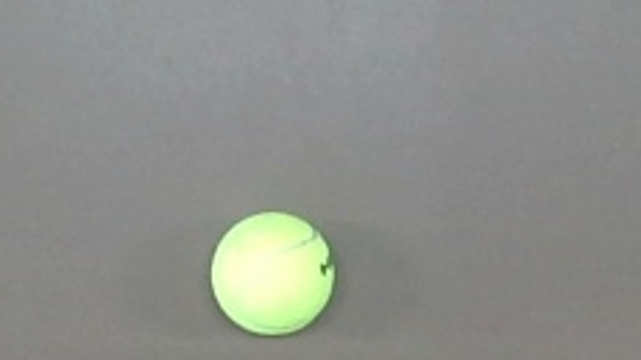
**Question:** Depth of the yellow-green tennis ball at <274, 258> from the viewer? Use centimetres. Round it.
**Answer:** 54

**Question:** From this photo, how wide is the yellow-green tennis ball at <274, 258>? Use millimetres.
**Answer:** 61

